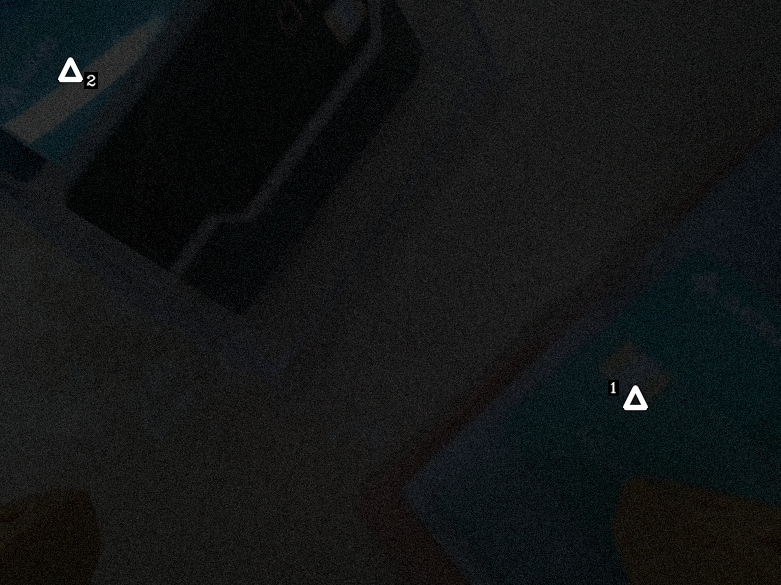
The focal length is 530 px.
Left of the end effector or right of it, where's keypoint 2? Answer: left
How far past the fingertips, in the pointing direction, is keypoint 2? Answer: around 5.9 cm
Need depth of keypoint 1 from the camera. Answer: around 10.3 cm
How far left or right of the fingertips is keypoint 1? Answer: 5.6 cm right
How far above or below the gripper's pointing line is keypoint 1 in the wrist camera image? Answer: 1.2 cm up
